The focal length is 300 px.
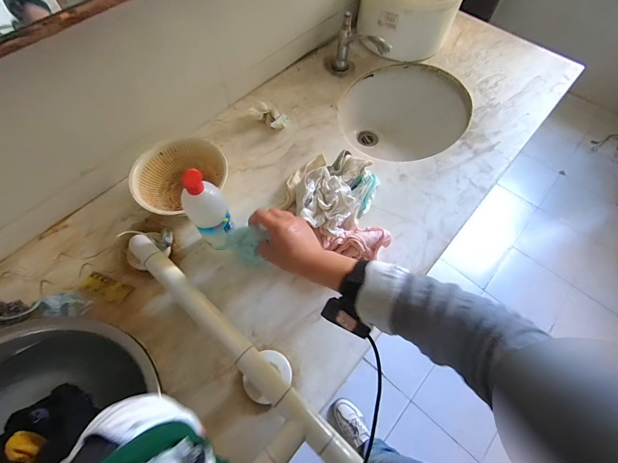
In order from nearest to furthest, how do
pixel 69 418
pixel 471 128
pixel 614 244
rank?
1. pixel 69 418
2. pixel 471 128
3. pixel 614 244

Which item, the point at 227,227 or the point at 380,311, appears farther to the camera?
the point at 227,227

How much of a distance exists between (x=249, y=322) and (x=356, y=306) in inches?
8.93

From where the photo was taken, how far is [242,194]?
63.3cm

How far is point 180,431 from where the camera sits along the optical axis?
0.196 metres

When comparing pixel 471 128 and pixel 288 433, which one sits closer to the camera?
pixel 288 433

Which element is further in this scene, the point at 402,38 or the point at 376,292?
the point at 402,38

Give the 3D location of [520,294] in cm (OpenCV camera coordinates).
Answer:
(112.9, 33.5, 162.6)

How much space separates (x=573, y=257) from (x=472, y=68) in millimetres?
1205

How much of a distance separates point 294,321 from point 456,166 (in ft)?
1.666

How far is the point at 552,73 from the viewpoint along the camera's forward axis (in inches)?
33.11

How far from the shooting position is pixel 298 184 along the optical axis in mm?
619

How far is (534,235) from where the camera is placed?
1564 millimetres

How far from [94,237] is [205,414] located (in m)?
0.390

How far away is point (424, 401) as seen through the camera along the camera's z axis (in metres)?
1.189

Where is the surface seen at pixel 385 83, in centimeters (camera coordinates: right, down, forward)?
(22.3, -43.2, 89.0)

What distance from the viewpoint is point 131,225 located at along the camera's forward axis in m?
0.600

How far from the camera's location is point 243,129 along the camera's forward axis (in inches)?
28.07

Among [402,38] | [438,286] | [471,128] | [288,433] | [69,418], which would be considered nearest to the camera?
[438,286]

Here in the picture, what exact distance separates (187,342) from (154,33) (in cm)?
80.9

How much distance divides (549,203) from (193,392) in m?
1.902

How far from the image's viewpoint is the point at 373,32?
32.25 inches

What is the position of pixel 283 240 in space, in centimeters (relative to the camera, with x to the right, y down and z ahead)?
(-3.5, 1.2, 42.5)
